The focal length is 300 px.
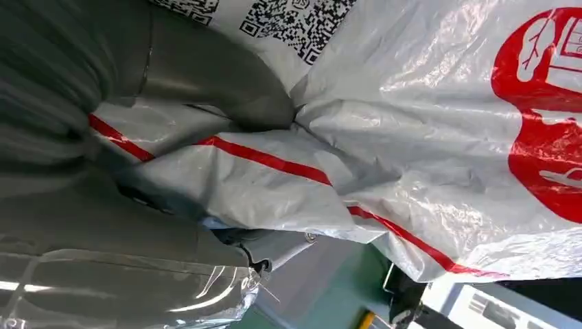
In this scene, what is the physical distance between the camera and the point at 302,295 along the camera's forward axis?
357mm

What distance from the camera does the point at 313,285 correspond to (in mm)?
367

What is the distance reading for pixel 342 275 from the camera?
463 mm

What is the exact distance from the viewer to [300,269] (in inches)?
13.51

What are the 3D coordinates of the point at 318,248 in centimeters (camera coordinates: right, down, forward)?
(3.2, 10.0, 36.1)

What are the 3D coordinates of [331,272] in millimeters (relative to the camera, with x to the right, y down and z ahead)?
(52, 139, 388)

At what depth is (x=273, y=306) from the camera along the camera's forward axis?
1.058 ft

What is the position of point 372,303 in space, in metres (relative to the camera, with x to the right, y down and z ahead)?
(0.157, 0.268, 0.575)

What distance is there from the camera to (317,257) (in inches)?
14.25

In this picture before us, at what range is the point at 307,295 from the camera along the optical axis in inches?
14.36

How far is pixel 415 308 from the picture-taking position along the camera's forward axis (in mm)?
516

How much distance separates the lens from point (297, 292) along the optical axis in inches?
13.71
